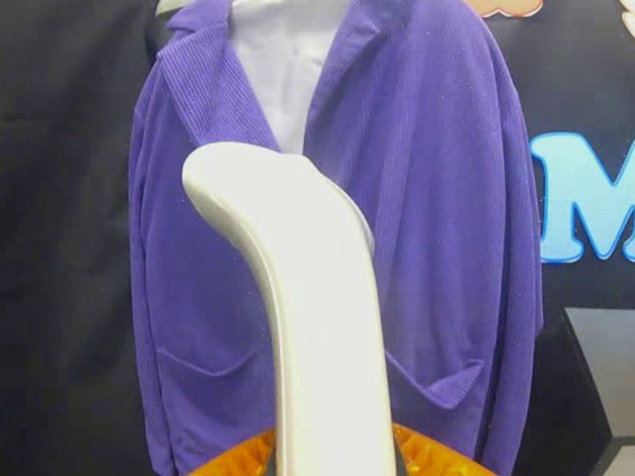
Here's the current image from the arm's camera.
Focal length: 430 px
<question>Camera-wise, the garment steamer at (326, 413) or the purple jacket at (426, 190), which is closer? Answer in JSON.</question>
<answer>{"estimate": "garment steamer"}</answer>
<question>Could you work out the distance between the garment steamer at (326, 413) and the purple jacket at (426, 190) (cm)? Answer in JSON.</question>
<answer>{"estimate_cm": 24.5}</answer>
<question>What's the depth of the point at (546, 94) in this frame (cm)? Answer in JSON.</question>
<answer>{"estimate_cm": 76.7}</answer>
